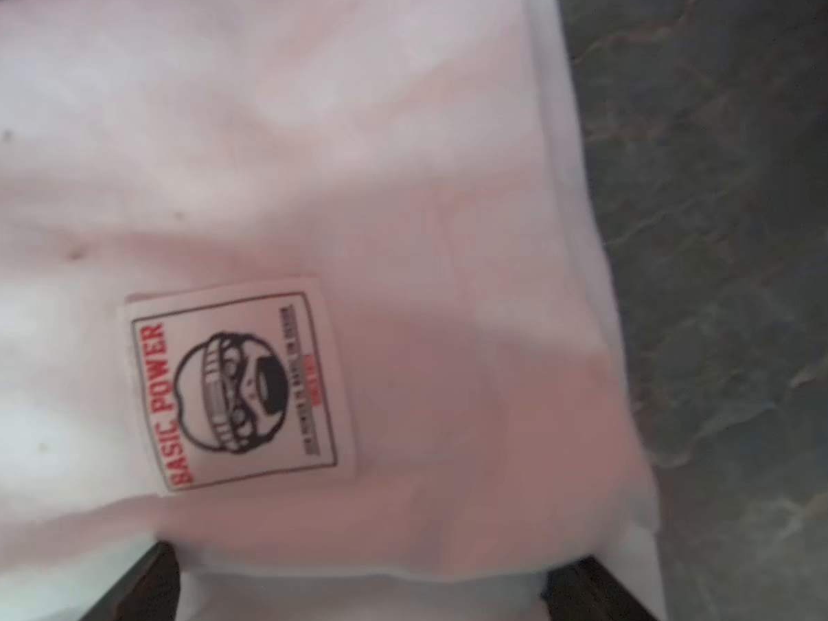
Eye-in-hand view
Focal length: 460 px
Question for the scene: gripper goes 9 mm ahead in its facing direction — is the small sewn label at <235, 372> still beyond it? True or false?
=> true
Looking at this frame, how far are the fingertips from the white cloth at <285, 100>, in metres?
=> 0.092 m
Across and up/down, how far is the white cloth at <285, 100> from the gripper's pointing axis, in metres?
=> 0.014 m left, 0.080 m up
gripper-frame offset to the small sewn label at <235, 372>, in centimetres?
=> 2.5 cm left, 3.2 cm up, 2.0 cm forward
